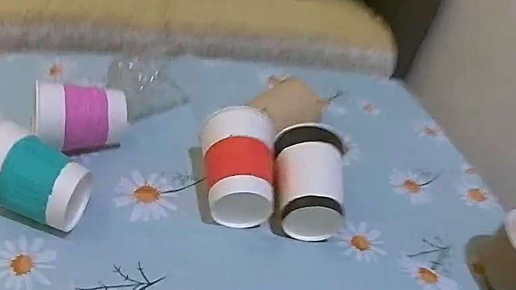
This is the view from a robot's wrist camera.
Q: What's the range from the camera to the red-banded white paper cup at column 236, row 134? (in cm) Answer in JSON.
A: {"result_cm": 36.4}
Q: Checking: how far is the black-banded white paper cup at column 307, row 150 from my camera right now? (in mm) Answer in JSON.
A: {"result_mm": 380}
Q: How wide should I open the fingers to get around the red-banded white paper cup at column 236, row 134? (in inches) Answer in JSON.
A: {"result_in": 2.3}
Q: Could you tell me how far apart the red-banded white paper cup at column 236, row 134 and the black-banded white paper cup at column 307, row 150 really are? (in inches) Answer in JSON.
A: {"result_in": 2.6}
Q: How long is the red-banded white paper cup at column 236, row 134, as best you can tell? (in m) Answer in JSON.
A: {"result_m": 0.110}
